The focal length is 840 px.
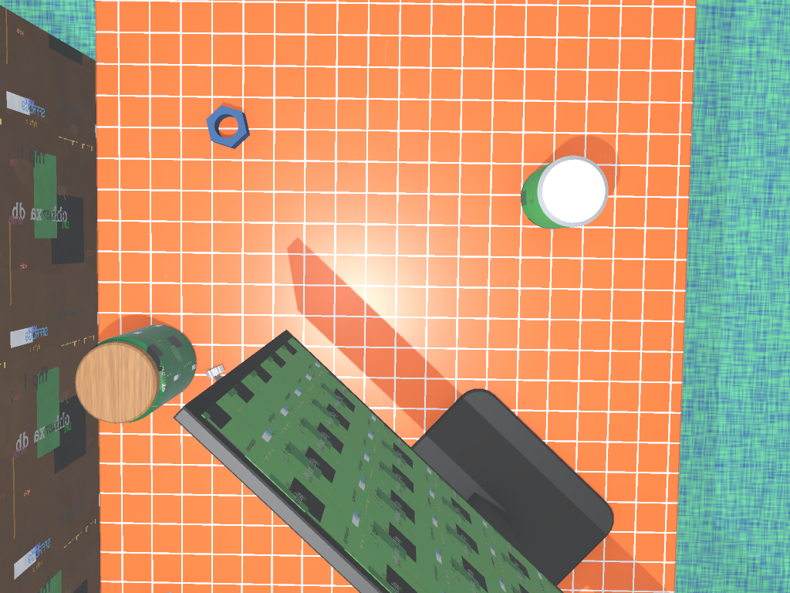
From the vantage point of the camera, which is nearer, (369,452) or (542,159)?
(369,452)

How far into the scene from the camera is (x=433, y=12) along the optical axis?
888 mm

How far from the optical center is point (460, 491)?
0.91 metres

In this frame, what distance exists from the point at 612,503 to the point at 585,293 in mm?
233

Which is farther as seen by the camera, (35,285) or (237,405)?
(35,285)

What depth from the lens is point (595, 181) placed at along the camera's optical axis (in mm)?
776

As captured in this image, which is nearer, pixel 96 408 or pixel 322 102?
pixel 96 408

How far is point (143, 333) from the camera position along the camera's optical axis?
2.707 ft

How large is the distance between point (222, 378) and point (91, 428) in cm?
131.9

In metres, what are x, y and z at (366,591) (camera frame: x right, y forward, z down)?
(-0.014, 0.417, 0.146)

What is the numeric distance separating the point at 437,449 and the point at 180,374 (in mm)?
283

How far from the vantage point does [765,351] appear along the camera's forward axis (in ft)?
5.94

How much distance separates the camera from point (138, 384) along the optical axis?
77.2 centimetres

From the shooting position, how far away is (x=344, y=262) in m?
0.91

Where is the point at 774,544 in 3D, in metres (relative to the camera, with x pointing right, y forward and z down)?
(0.828, 1.837, 0.542)

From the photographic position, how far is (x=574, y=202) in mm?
778

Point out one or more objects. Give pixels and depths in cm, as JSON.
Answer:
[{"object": "can", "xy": [565, 193], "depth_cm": 77.7}, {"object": "jar", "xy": [135, 373], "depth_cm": 77.1}]

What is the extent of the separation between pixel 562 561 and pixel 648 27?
57.8 cm
